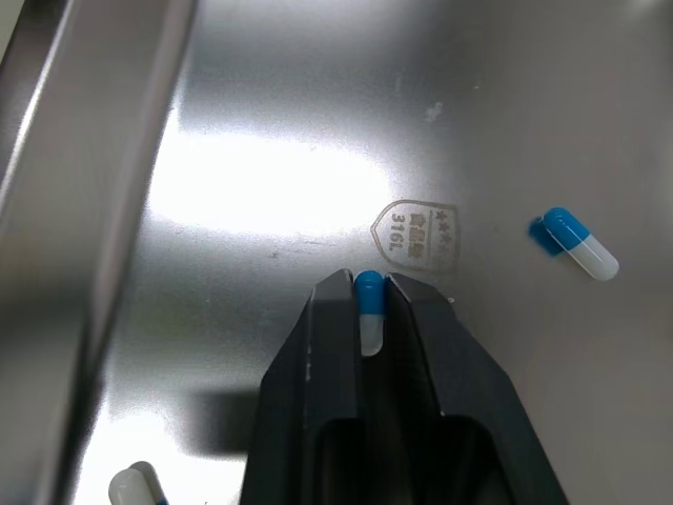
**Estimate depth: pixel column 200, row 149. Use centimetres. Use a full sentence.**
Along the camera's viewing axis, pixel column 200, row 149 is 11.0 centimetres out.

**Check whether pixel column 448, row 141 lies at a greater depth than pixel column 335, row 283.**
yep

**Find the distance between pixel column 223, row 220 and the blue-white capsule at column 369, row 308. Use centimetres. Use a full sentence.**
Between pixel column 223, row 220 and the blue-white capsule at column 369, row 308, the distance is 4.4 centimetres.

**I need the actual distance from pixel column 335, row 283 to pixel column 200, row 149, not the on-screen one. Use centimetres. Use a full sentence.**
Between pixel column 335, row 283 and pixel column 200, row 149, the distance is 5.4 centimetres.

**Find the depth of the blue-white capsule at column 369, row 308. Use centimetres. Use a full sentence.**
The depth at the blue-white capsule at column 369, row 308 is 9.8 centimetres.

**Guess how far pixel column 223, row 220 is from the lens. Use centimetres. Use a full sentence.**
Along the camera's viewing axis, pixel column 223, row 220 is 10.6 centimetres out.

**What's the range from the camera to pixel column 482, row 248? Use centimetres. Use a full sentence.**
The estimated depth of pixel column 482, row 248 from the camera is 11.4 centimetres.

